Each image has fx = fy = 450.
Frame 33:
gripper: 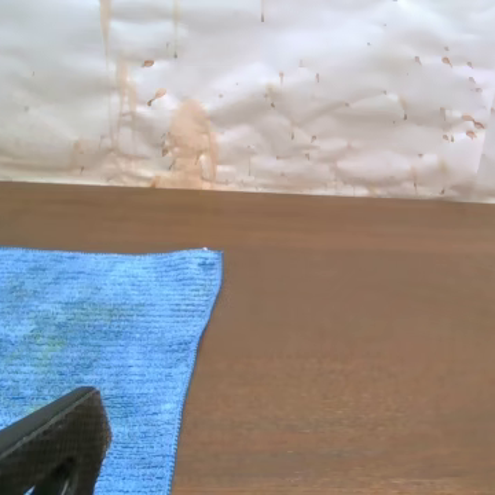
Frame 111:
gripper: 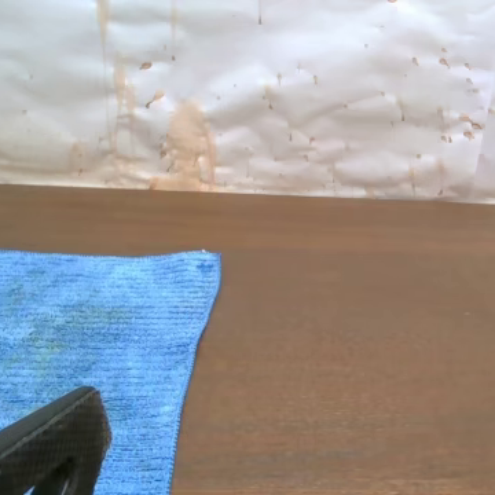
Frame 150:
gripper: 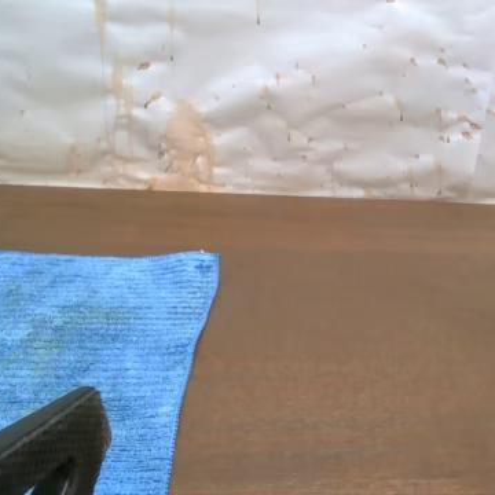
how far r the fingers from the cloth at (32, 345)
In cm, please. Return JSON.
{"value_cm": 32.1}
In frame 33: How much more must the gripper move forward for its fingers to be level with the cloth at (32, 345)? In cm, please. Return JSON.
{"value_cm": 18.0}
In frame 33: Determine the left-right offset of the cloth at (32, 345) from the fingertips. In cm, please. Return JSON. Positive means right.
{"right_cm": -22.2}
